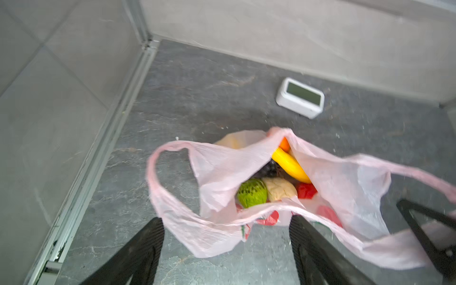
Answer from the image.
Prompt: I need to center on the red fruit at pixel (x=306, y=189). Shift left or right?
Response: Right.

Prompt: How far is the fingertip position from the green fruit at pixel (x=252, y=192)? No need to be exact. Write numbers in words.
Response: Twenty-seven centimetres.

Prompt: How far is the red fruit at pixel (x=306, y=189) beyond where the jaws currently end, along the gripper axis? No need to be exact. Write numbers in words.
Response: Twenty-one centimetres.

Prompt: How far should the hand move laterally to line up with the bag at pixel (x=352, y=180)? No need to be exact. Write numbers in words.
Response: Nineteen centimetres to the right.

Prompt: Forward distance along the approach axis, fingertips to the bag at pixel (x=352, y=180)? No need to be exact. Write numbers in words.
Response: Thirteen centimetres.

